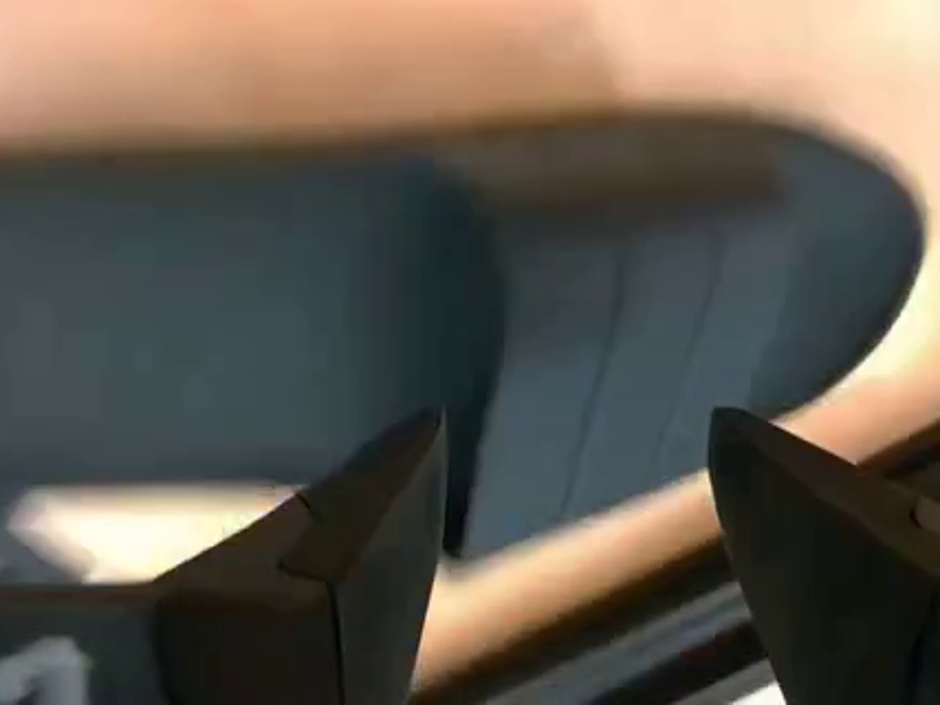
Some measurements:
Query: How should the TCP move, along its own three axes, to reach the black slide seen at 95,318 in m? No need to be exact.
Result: 0.09 to the left, then 0.01 up, then 0.03 forward
